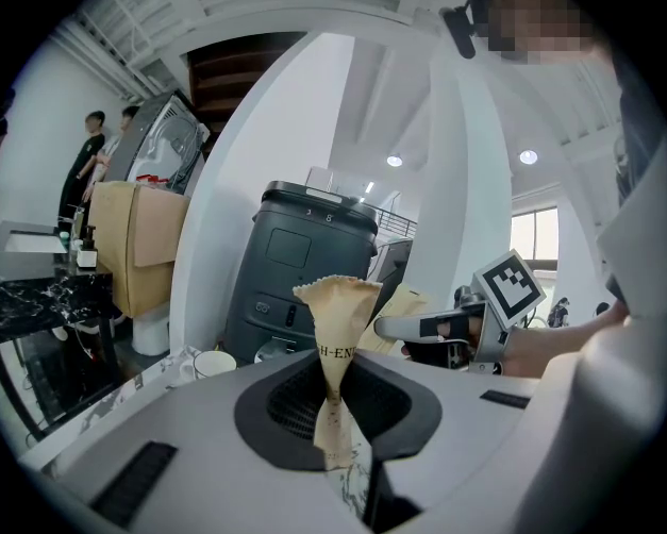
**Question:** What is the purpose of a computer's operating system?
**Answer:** An operating system manages a computer's hardware and provides services for the programs that run on it.

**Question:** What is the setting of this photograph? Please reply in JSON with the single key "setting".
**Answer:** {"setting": "bright indoor room with white walls"}

**Question:** Let me know the depth of the dark grey machine at [310, 262]. A rough figure will do.
**Answer:** about 595 mm

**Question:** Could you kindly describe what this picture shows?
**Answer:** A fisheye view shows a gripper holding a crimped beige packet in a bright white room, with a dark grey machine, a cardboard box and several people around it.

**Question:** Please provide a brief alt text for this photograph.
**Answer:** Gripper holding a crimped beige packet

**Question:** Is point [353, 177] farther from the camera than point [231, 255], or is it the other way around?
**Answer:** point [353, 177]

